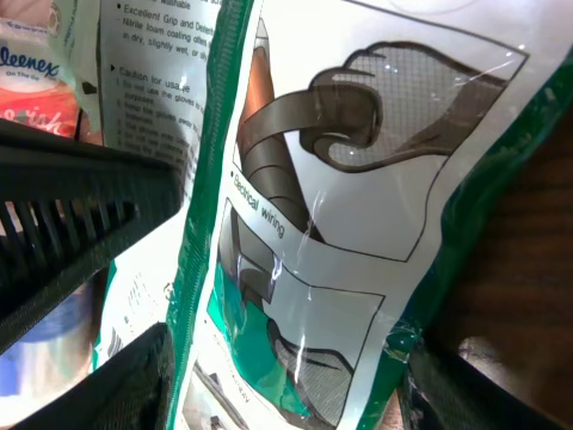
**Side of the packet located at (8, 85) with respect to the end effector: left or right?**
Left

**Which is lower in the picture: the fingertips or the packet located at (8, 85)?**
The fingertips

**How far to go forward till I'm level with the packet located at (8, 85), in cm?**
About 11.1 centimetres

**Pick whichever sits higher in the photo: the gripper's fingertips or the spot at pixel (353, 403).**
The gripper's fingertips

